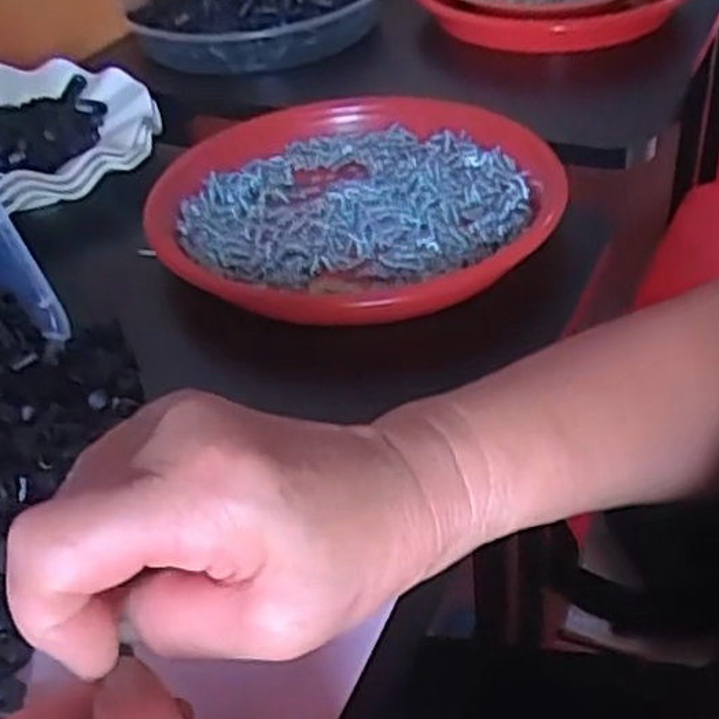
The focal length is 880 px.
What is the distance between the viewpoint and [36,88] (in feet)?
2.200

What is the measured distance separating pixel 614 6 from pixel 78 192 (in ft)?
1.438

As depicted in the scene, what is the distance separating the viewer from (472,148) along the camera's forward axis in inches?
22.96

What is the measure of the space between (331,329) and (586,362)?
0.623 feet

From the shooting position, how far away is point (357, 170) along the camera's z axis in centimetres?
60.5

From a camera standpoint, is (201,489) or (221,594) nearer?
(201,489)

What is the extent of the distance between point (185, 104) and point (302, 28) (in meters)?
0.111

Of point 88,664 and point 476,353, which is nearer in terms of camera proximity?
point 88,664

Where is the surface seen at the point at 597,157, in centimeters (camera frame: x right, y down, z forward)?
(16.2, -13.6, 60.1)

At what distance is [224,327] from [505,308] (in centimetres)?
15.1

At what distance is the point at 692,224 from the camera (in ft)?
3.412

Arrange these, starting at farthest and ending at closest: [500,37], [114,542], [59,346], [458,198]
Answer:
[500,37] > [458,198] > [59,346] > [114,542]

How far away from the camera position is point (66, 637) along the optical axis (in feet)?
0.722

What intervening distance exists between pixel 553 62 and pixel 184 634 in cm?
62.7

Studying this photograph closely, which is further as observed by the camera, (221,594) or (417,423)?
(417,423)

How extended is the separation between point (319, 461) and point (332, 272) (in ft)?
0.914

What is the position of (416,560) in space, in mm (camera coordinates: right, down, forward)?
(17, 59, 253)

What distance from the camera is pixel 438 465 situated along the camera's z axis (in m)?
0.264

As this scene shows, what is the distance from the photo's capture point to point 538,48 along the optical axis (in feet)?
2.395

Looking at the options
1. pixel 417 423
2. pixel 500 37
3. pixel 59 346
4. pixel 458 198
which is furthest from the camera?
pixel 500 37

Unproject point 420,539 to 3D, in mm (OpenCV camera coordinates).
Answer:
(18, 53, 253)

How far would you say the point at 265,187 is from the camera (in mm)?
583

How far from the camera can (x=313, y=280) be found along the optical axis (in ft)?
1.651
